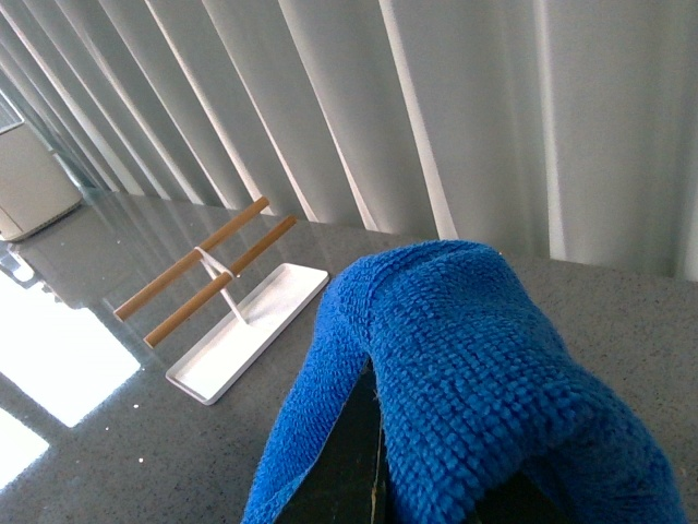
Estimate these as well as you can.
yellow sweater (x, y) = Not visible.
towel position in the image = (x=458, y=349)
